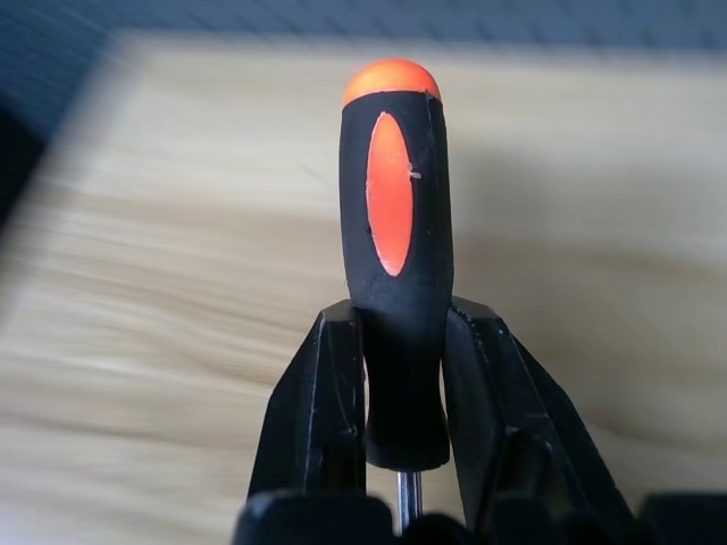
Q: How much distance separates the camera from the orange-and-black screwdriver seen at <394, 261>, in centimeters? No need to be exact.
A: Somewhere near 9 centimeters.
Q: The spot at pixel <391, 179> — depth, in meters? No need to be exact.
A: The camera is 0.09 meters from the spot at pixel <391, 179>.
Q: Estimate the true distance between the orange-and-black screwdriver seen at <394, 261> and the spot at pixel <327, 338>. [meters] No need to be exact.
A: It's about 0.02 meters.
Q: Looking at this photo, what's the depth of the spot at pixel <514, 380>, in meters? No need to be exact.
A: 0.07 meters or so.
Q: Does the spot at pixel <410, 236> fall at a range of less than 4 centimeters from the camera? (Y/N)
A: N
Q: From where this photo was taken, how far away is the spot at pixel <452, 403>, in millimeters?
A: That's 86 millimeters.
